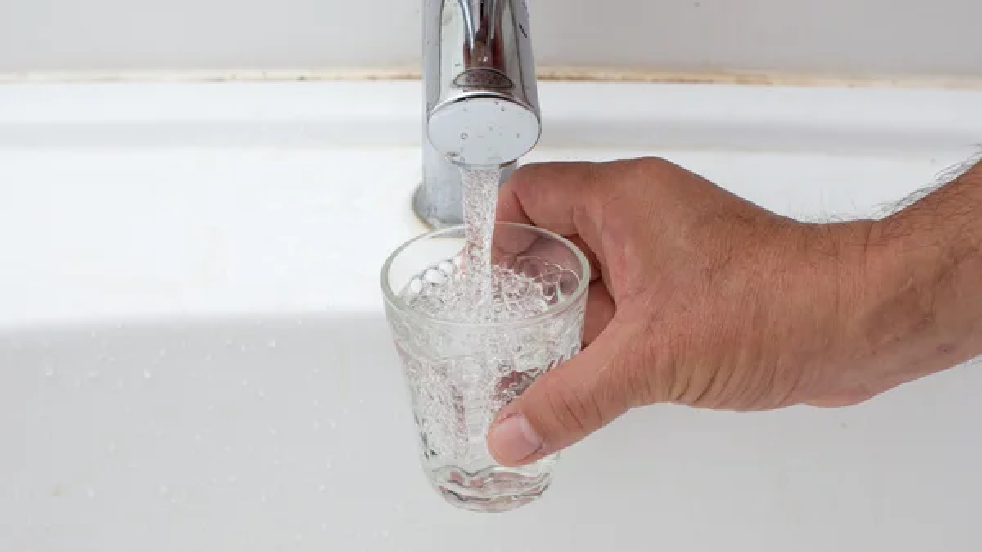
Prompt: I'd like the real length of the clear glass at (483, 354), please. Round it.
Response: 9 centimetres.

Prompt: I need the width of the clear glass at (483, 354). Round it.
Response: 6 centimetres.

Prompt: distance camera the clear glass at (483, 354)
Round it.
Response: 51 centimetres.

